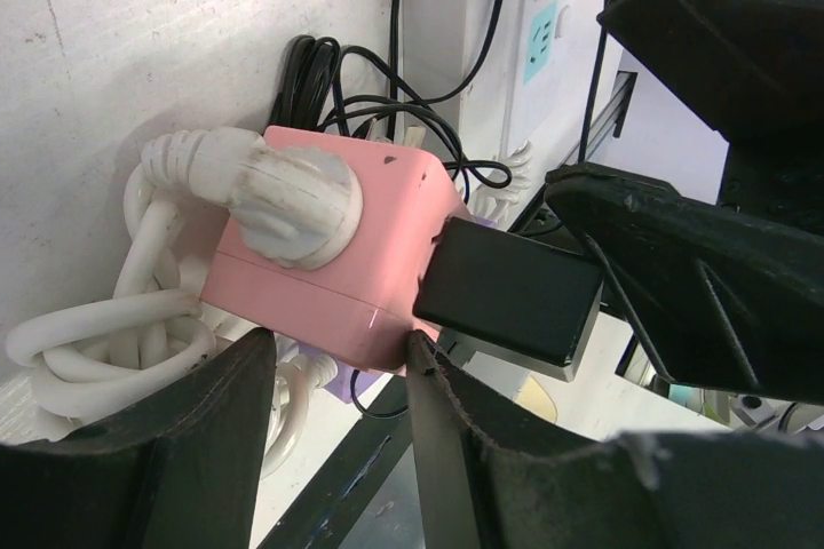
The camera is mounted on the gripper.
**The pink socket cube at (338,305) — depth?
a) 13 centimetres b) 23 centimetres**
a)

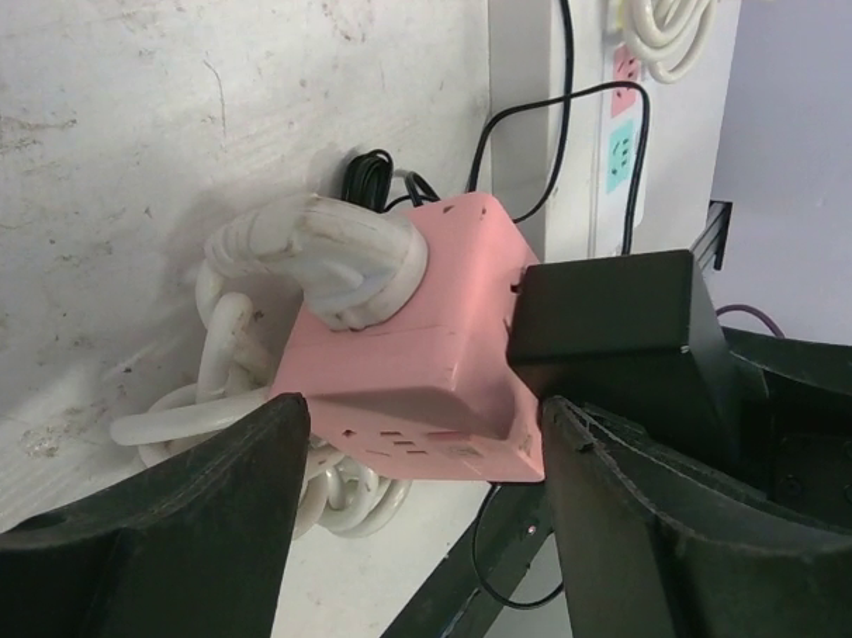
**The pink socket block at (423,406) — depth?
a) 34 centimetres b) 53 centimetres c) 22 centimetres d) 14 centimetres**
d)

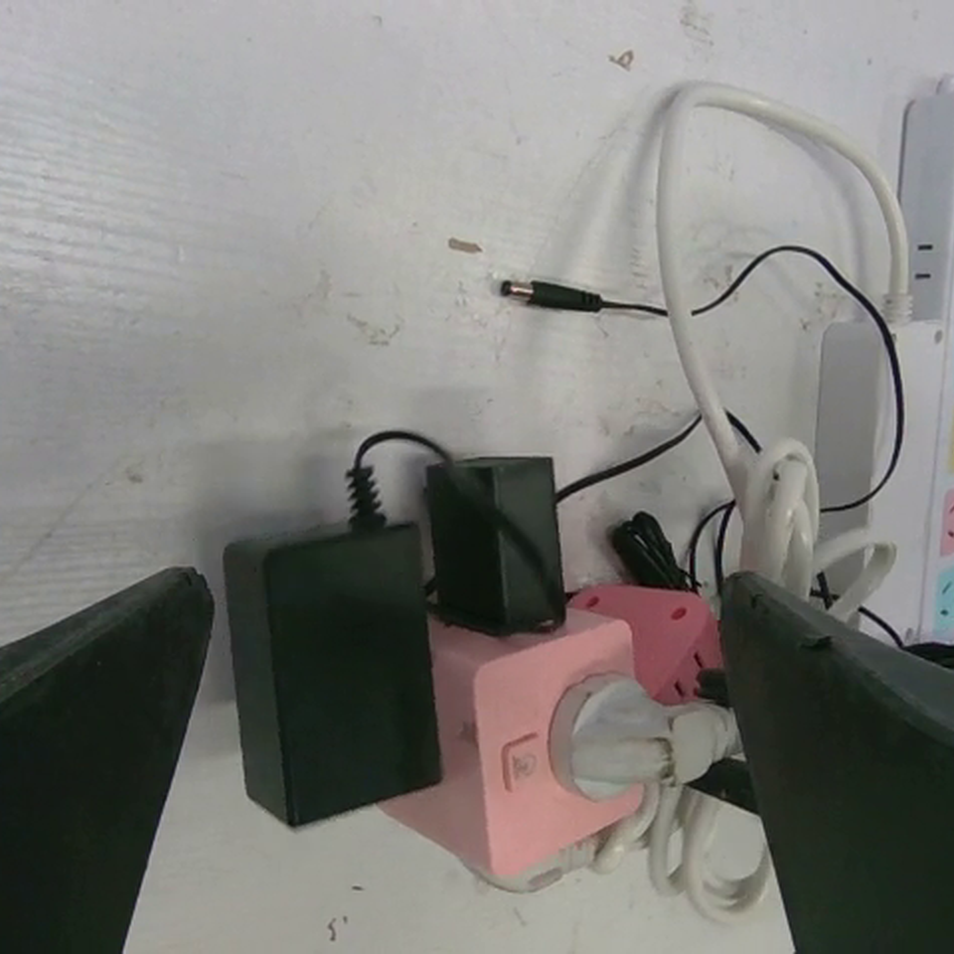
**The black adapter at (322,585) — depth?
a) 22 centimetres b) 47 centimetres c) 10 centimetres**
a)

